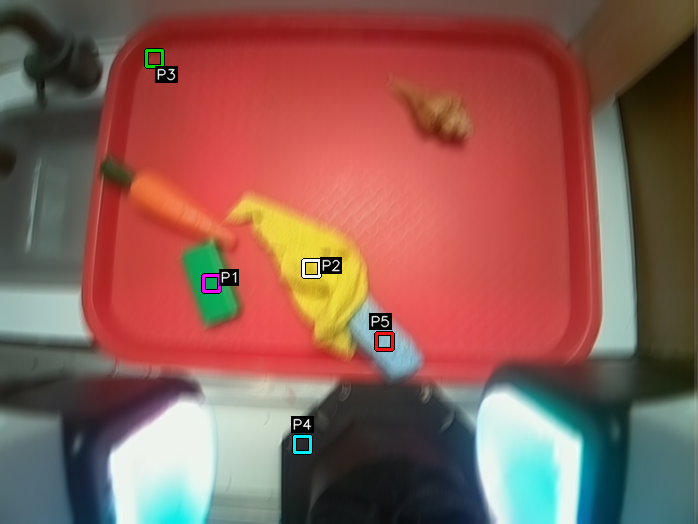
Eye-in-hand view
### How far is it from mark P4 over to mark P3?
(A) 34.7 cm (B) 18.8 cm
A

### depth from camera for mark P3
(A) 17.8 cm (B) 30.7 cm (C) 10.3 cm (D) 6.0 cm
B

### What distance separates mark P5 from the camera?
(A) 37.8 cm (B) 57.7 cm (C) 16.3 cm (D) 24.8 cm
D

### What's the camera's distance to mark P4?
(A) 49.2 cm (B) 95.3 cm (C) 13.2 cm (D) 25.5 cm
D

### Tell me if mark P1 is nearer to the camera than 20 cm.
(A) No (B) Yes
A

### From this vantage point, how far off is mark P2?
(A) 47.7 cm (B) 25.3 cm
B

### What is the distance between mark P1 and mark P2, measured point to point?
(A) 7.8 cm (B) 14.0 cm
A

